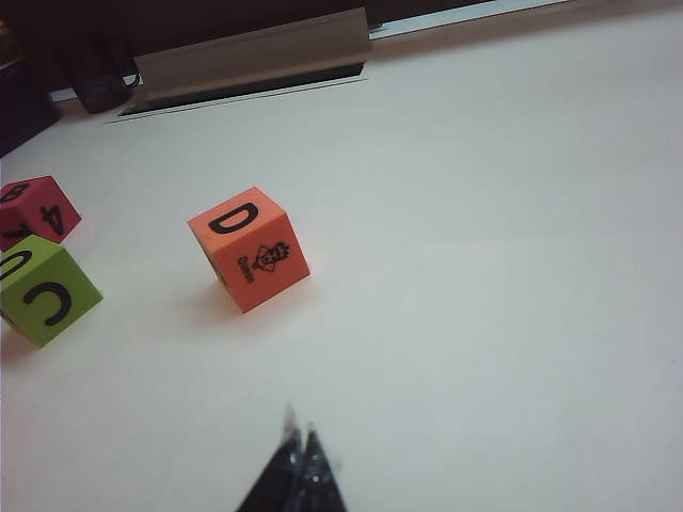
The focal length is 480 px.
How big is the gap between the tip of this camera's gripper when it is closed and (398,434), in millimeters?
135

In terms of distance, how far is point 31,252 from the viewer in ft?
1.100

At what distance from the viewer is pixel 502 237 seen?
30.5 centimetres

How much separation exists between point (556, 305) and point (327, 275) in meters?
0.139

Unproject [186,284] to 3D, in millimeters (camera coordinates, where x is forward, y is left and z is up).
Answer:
(349, 116, -22)

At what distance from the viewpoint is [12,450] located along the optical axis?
0.876ft

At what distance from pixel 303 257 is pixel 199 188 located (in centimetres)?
20.3

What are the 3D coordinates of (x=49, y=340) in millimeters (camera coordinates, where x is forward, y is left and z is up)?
(336, 205, -60)

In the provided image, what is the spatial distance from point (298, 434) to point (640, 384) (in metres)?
0.154

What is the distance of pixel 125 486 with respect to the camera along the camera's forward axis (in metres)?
0.232

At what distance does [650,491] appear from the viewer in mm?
177

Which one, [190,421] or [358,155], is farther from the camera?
[358,155]

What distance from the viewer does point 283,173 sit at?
1.472ft

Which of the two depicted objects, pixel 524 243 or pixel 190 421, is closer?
pixel 190 421

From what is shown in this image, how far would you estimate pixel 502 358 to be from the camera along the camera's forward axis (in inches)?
9.31

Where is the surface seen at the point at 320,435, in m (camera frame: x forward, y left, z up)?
(0.228, 0.013, -0.085)

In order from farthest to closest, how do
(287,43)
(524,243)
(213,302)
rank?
(287,43) > (213,302) > (524,243)

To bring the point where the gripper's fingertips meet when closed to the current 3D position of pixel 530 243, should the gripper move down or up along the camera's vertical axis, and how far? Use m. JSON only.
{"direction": "up", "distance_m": 0.044}

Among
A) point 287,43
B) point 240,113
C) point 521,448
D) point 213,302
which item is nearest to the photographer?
point 521,448

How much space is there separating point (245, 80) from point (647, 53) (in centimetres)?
50.2

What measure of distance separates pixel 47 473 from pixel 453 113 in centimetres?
40.9

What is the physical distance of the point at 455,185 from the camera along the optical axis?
1.196 ft

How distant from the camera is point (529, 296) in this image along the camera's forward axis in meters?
0.263

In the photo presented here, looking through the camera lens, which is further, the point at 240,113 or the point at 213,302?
the point at 240,113

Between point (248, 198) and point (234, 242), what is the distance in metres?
0.045

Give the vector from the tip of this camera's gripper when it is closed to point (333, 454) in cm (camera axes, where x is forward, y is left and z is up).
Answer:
(12.3, -0.3, -5.3)

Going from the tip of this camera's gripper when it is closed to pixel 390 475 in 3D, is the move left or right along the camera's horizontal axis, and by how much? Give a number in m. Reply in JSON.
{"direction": "right", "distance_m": 0.027}
